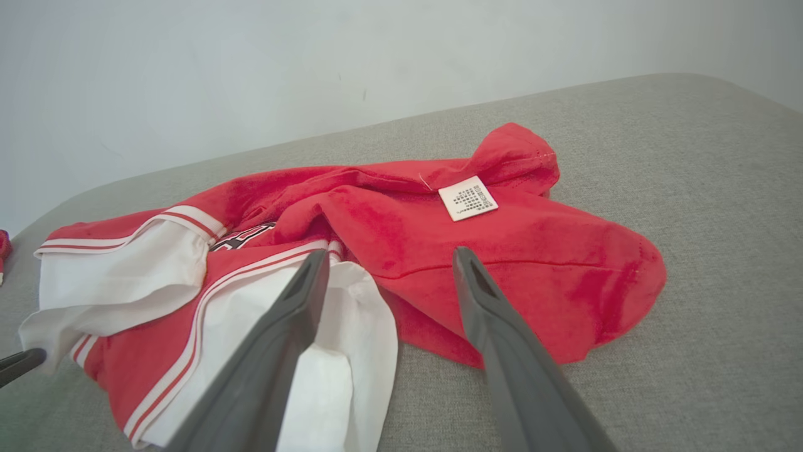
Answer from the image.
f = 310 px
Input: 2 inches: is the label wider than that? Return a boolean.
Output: false
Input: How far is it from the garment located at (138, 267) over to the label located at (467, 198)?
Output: 8.5 inches
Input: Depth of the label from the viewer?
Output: 7.2 inches
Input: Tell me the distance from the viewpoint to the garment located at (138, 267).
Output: 7.7 inches
